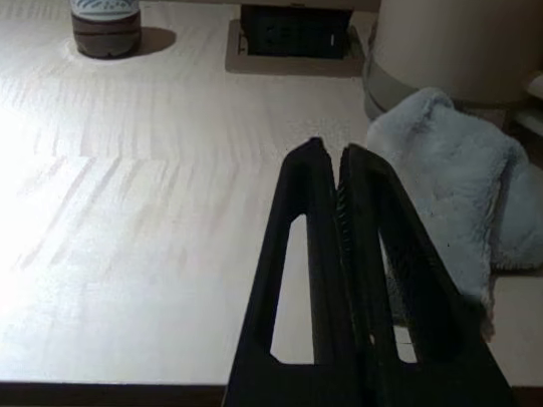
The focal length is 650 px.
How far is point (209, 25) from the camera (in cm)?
69.5
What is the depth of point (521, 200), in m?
0.393
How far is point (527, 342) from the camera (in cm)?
36.0
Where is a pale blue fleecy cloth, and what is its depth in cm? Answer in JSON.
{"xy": [463, 168], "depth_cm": 38.8}
